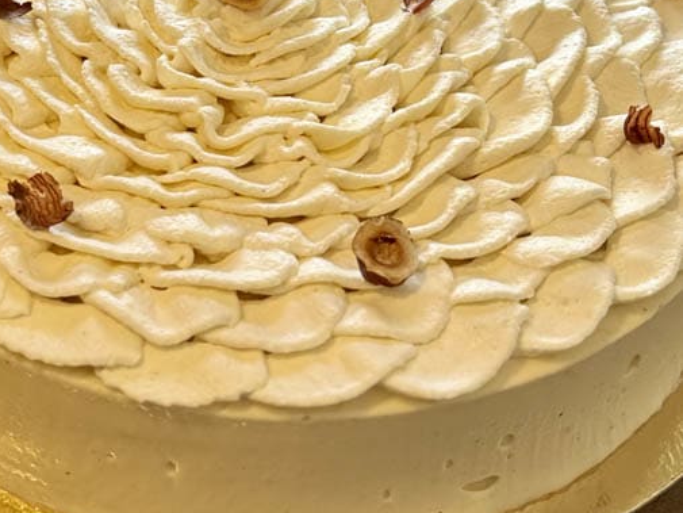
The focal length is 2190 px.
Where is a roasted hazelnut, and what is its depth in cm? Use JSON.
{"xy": [384, 251], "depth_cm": 46.6}
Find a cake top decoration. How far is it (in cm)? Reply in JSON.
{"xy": [39, 201], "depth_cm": 47.1}
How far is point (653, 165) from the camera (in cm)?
50.2
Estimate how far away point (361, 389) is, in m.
0.453
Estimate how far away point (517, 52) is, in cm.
52.1
